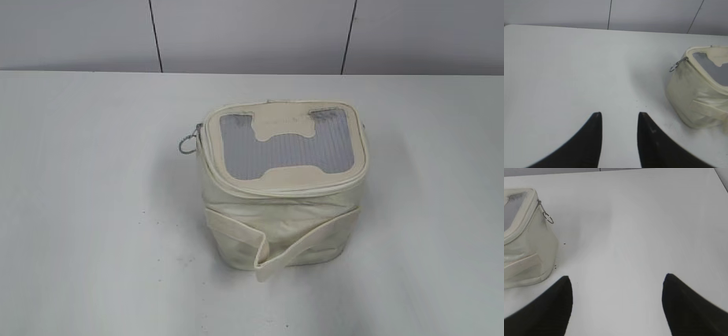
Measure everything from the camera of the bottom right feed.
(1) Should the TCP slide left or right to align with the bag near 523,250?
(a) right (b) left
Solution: b
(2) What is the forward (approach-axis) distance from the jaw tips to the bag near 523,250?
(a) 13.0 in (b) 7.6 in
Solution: b
